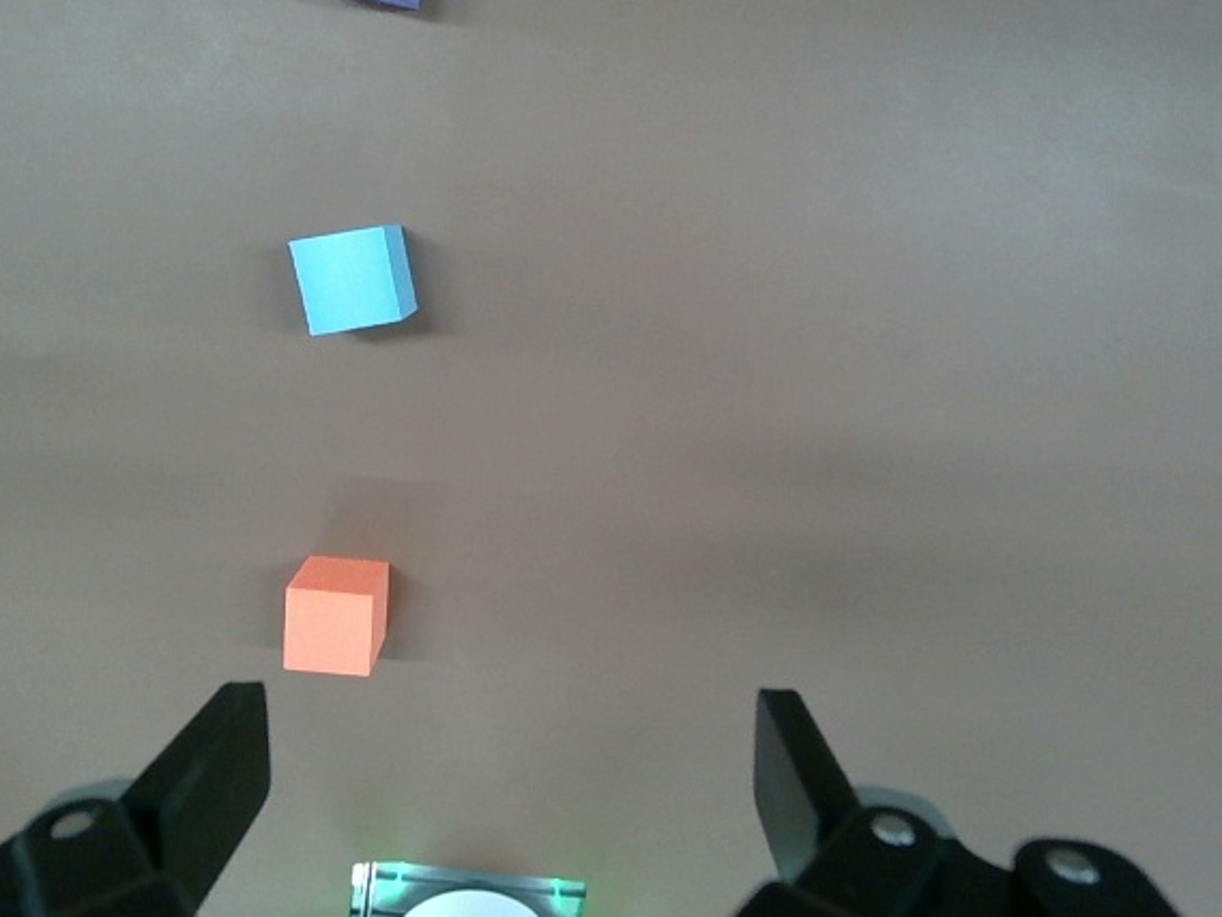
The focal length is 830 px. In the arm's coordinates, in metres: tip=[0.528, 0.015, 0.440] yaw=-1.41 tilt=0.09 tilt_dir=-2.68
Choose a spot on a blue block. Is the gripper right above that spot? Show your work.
Blue block: at (357, 271)
Where the gripper would land: (536, 363)
Gap right in the picture ≈ -0.109 m
Gap up in the picture ≈ 0.070 m
Picture right, in the arm's axes = (cos(yaw), sin(yaw)) = (cos(-1.41), sin(-1.41)) = (0.160, -0.987)
Picture up, in the arm's axes = (-sin(yaw), cos(yaw)) = (0.987, 0.160)
Move = gap right * picture right + gap up * picture up = -0.109 * (0.160, -0.987) + 0.070 * (0.987, 0.160) = (0.052, 0.119) m
Goal = tip + move = (0.528, 0.015) + (0.052, 0.119) = (0.580, 0.134) m
Length of the move = sqrt(0.052^2 + 0.119^2) = 0.130 m
Lined up (within 0.02 m)? 0.130 >= 0.02, so no
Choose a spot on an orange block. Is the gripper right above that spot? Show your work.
Orange block: at (338, 595)
Where the gripper would land: (536, 363)
Gap right in the picture ≈ -0.140 m
Gap up in the picture ≈ -0.153 m
Picture right, in the arm's axes = (cos(yaw), sin(yaw)) = (cos(-1.41), sin(-1.41)) = (0.160, -0.987)
Picture up, in the arm's axes = (-sin(yaw), cos(yaw)) = (0.987, 0.160)
Move = gap right * picture right + gap up * picture up = -0.140 * (0.160, -0.987) + (-0.153) * (0.987, 0.160) = (-0.173, 0.114) m
Goal = tip + move = (0.528, 0.015) + (-0.173, 0.114) = (0.355, 0.129) m
Length of the move = sqrt((-0.173)^2 + 0.114^2) = 0.207 m
Lined up (within 0.02 m)? 0.207 >= 0.02, so no
